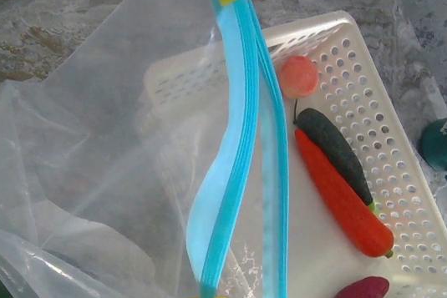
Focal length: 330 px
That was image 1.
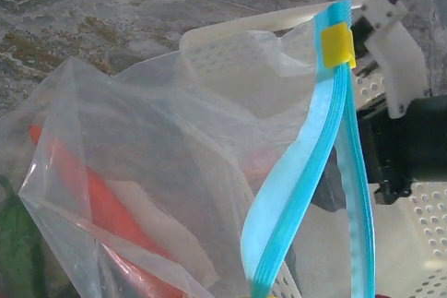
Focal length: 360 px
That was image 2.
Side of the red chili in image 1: right.
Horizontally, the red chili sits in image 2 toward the left.
